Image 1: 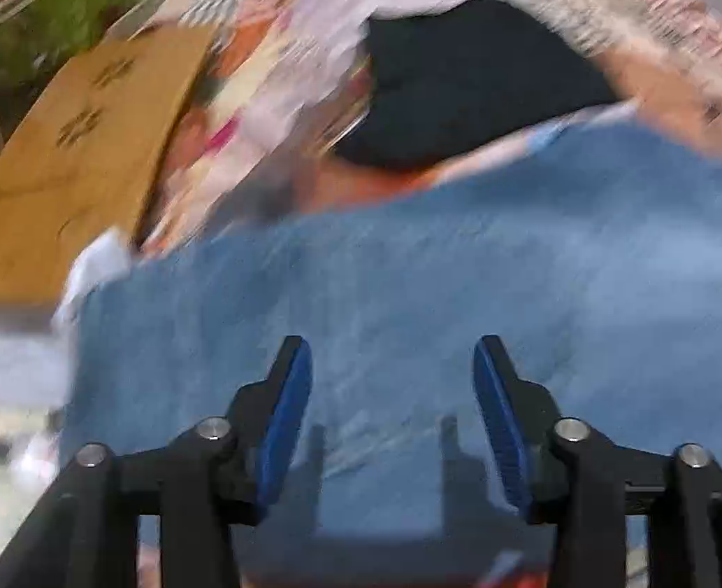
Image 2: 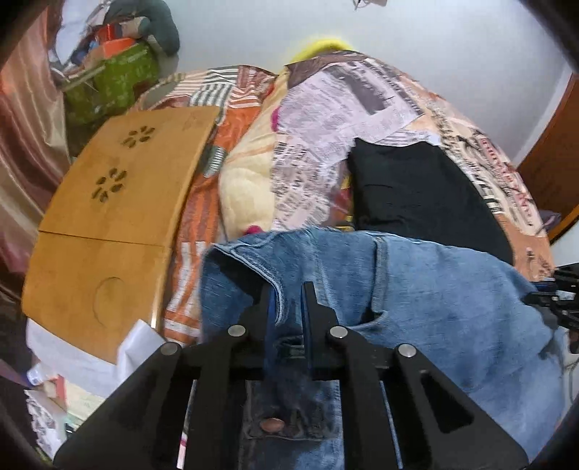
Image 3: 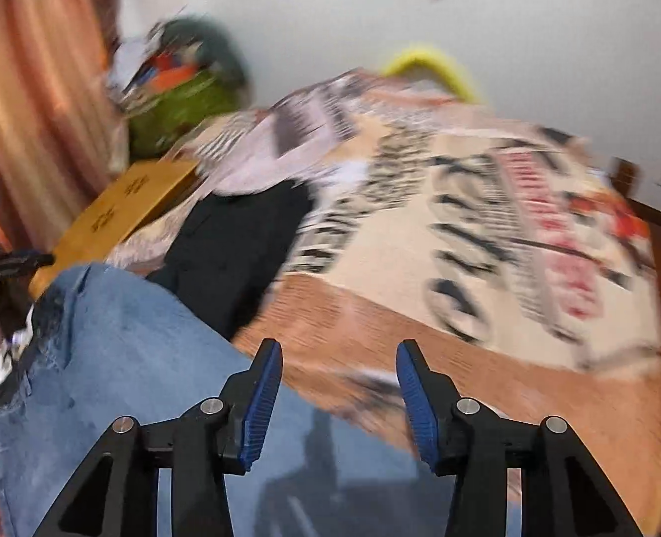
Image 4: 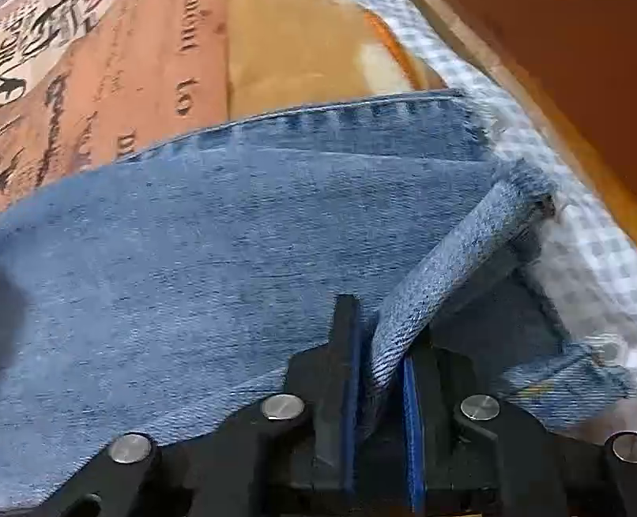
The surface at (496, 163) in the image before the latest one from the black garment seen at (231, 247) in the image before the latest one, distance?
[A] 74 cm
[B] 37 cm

B

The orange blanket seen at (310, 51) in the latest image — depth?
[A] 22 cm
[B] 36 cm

A

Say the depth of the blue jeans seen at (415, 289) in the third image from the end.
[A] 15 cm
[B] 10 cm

A

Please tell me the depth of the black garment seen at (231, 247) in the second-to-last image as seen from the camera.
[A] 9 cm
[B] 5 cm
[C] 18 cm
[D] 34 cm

D

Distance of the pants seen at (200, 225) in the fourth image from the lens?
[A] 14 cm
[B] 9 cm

A

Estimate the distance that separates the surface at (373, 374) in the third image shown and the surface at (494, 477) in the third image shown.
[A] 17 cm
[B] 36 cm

A

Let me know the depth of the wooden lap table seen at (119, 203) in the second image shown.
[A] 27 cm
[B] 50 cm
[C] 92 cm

A

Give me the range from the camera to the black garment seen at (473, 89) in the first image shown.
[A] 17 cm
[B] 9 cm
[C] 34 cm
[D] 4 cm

C

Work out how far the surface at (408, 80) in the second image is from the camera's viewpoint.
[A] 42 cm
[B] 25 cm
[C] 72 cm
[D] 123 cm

A

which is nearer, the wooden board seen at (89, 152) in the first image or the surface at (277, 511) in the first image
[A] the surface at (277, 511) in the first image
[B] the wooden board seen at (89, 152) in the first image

A

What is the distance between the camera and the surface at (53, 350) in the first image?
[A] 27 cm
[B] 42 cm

B

